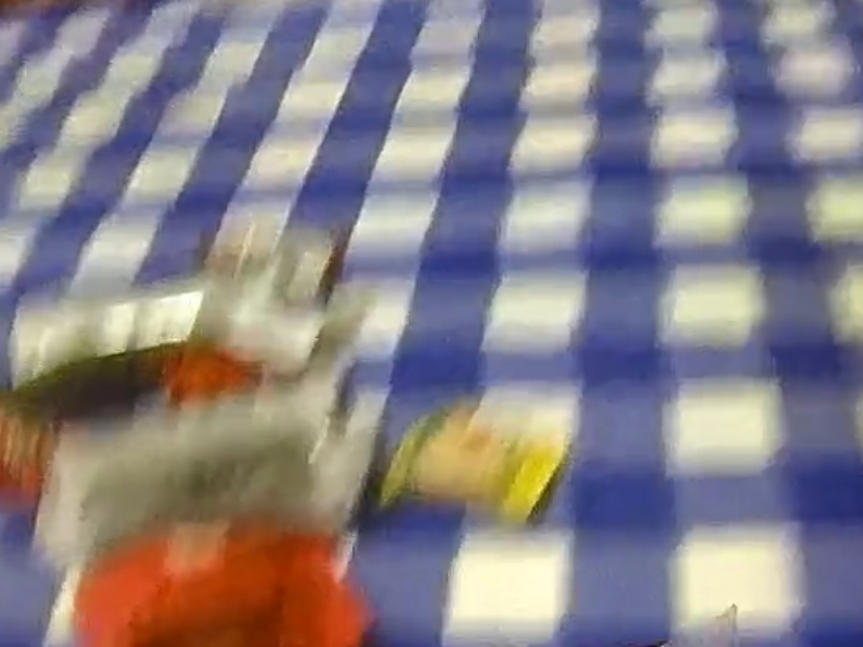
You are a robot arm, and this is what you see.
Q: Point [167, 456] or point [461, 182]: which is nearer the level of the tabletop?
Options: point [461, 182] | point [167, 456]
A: point [461, 182]
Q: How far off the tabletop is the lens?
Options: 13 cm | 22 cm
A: 22 cm
